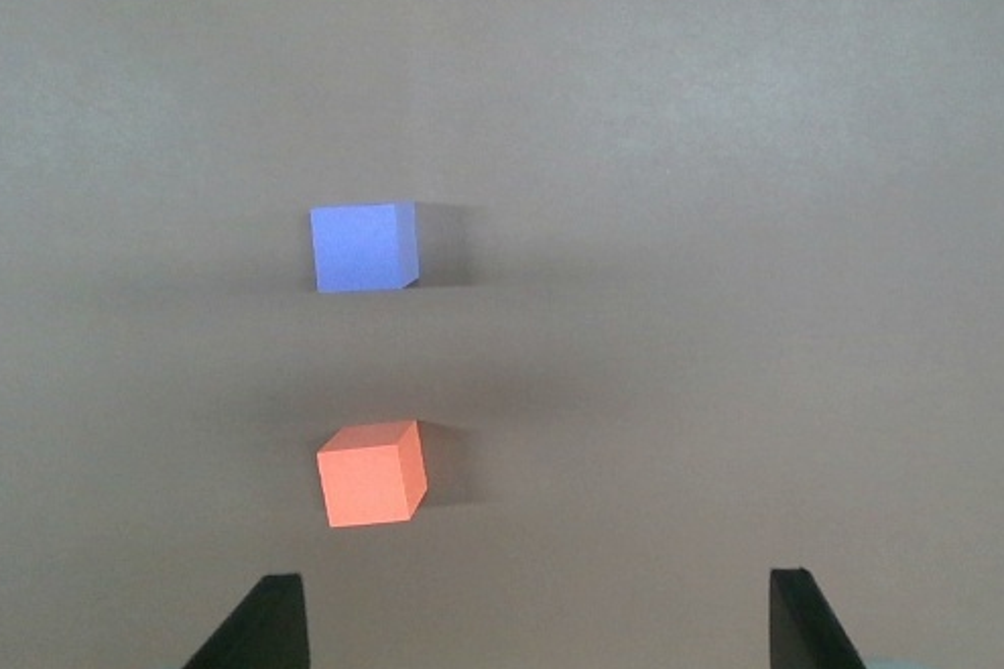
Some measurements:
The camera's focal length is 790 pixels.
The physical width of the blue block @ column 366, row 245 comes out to 0.07 m.
